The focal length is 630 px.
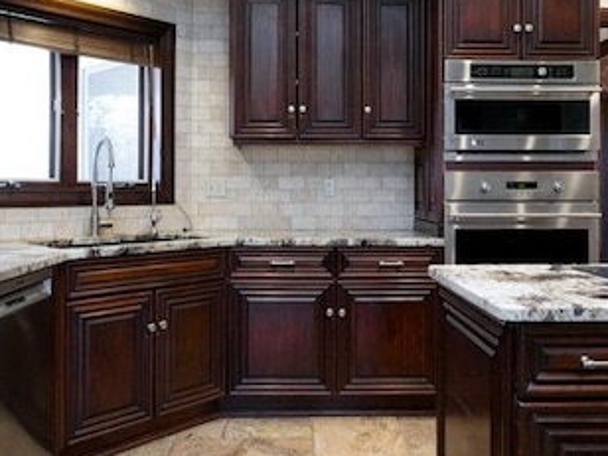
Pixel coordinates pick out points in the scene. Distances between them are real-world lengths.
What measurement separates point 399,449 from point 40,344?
1604 millimetres

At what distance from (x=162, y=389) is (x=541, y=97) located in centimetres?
232

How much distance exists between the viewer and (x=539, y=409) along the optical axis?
1.44 metres

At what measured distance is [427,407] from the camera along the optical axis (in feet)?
10.9

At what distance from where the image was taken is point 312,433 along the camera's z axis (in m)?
3.09

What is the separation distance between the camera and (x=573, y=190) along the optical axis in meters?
3.13

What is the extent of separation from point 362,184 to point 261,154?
63 cm

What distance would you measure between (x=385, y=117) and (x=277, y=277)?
106cm

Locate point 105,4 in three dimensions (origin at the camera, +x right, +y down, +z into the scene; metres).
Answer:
(-1.05, -1.19, 3.30)

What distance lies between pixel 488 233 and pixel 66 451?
2.15 m

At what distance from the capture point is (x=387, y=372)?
129 inches

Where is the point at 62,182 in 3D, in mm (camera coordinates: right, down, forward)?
(-1250, -241, 3279)

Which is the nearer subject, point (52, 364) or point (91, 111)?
point (52, 364)

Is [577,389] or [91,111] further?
[91,111]

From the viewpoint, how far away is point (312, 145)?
11.5 ft

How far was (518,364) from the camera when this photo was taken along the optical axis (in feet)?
4.75

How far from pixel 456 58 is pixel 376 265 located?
1.12m

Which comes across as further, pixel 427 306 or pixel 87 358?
pixel 427 306

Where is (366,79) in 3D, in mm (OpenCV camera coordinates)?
(343, -817, 3419)

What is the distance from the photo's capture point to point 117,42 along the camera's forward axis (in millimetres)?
3459

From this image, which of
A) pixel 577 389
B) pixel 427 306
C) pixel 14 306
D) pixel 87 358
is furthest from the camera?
pixel 427 306

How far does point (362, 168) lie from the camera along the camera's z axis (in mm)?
3772

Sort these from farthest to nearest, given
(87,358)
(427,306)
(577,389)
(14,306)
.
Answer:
(427,306) > (87,358) > (14,306) > (577,389)
